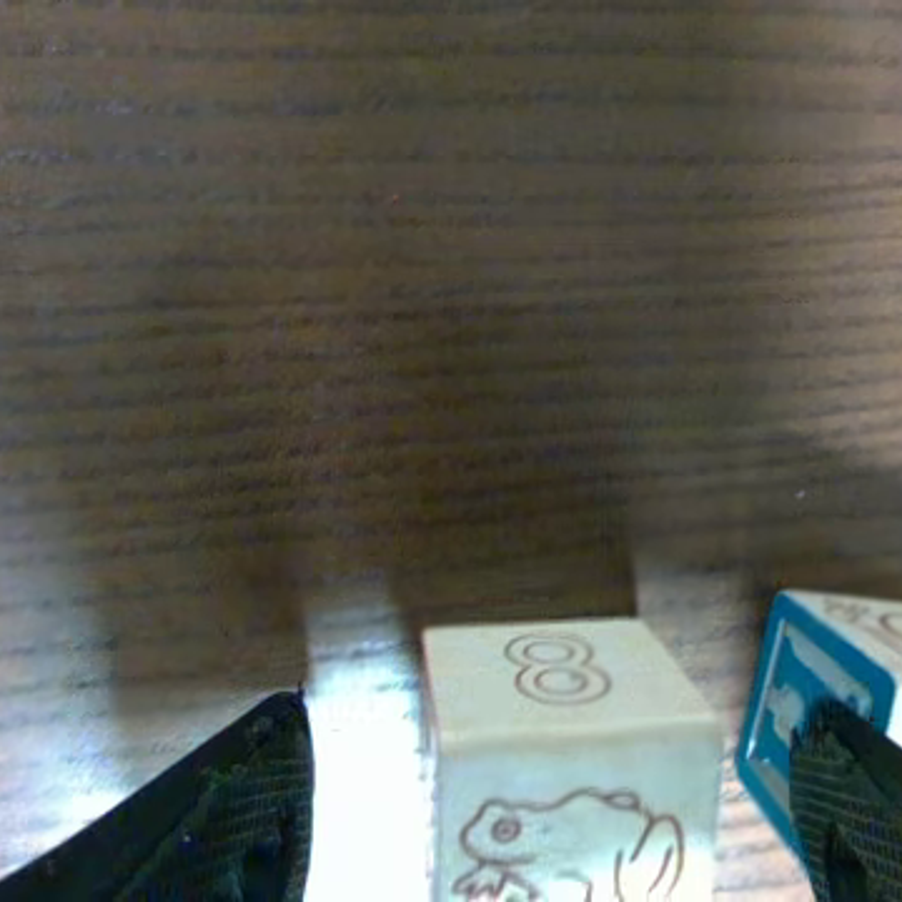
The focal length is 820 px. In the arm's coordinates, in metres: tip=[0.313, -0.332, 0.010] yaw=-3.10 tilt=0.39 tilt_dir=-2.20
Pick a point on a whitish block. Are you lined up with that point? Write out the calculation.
Whitish block: at (567, 750)
Where the gripper would land: (545, 741)
Error right in the picture ≈ -0.003 m
Error up in the picture ≈ 0.008 m
Picture right, in the arm's axes = (cos(yaw), sin(yaw)) = (cos(-3.10), sin(-3.10)) = (-0.999, -0.042)
Picture up, in the arm's axes = (-sin(yaw), cos(yaw)) = (0.042, -0.999)
Move = error right × picture right + error up × picture up = -0.003 × (-0.999, -0.042) + 0.008 × (0.042, -0.999) = (0.003, -0.008) m
Goal = tip + move = (0.313, -0.332) + (0.003, -0.008) = (0.316, -0.340) m
Length of the move = √(0.003² + (-0.008)²) = 0.009 m
Lined up (within 0.02 m)? 0.009 < 0.02, so yes
